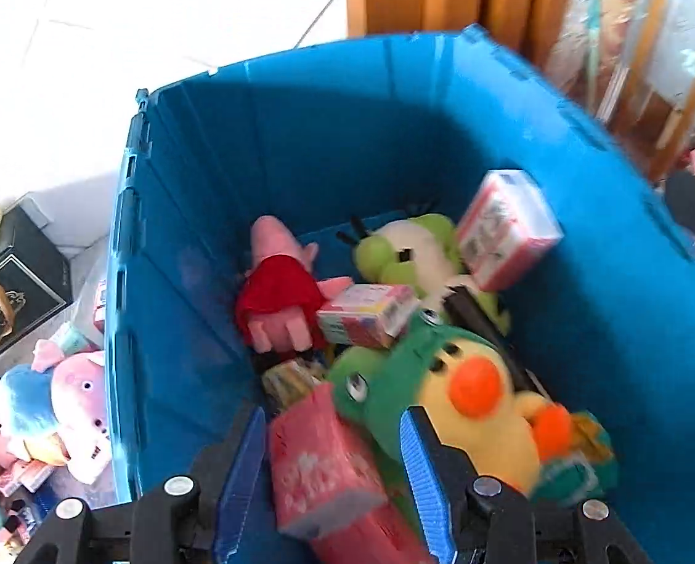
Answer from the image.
<question>Find the distance between point (528, 45) and the camera.
(a) 0.61 meters (b) 1.27 meters (c) 0.29 meters</question>
<answer>(a)</answer>
<question>What's the camera's distance to point (153, 447)?
(a) 0.15 meters (b) 0.02 meters (c) 0.07 meters (d) 0.03 meters</question>
<answer>(a)</answer>
<question>How far is point (512, 271) away from point (26, 322)?
(a) 0.74 meters (b) 0.42 meters (c) 2.39 meters (d) 1.33 meters</question>
<answer>(a)</answer>
